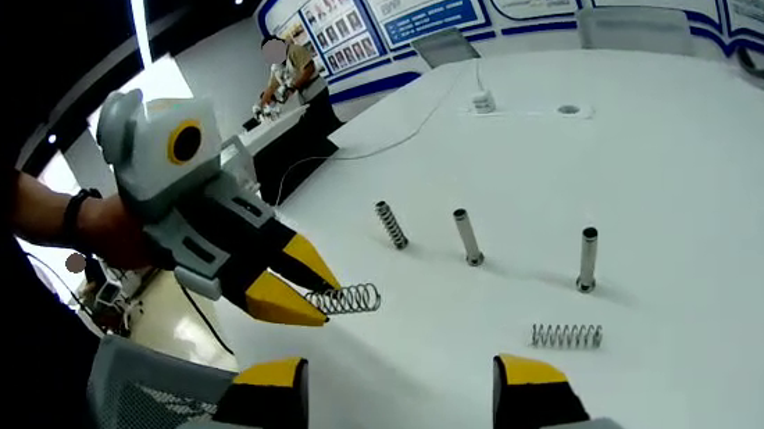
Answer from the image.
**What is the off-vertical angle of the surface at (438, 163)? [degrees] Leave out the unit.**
90

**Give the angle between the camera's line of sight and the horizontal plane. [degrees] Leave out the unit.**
31

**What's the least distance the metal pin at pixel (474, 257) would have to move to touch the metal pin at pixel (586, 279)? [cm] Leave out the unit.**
9.1

